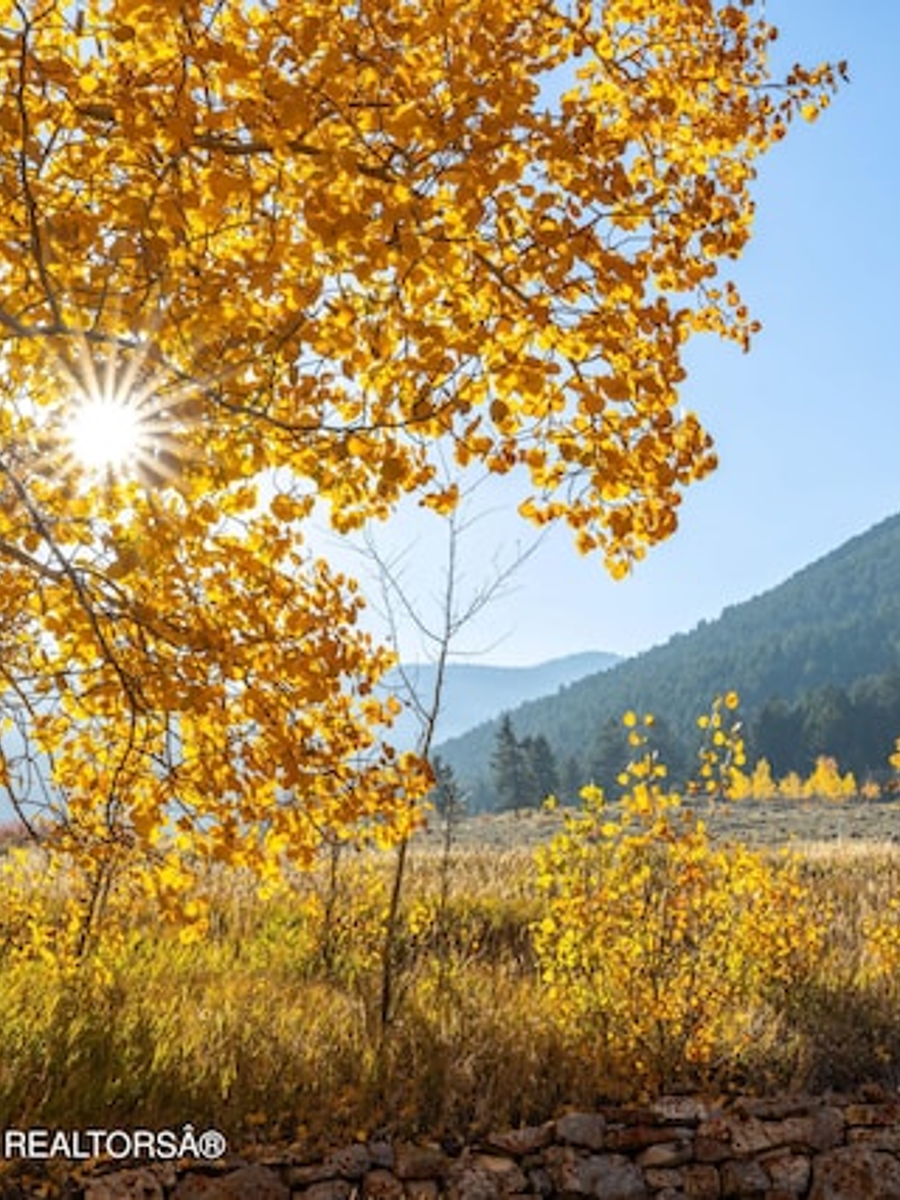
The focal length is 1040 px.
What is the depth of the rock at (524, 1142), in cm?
507.4
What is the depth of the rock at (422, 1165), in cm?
488.3
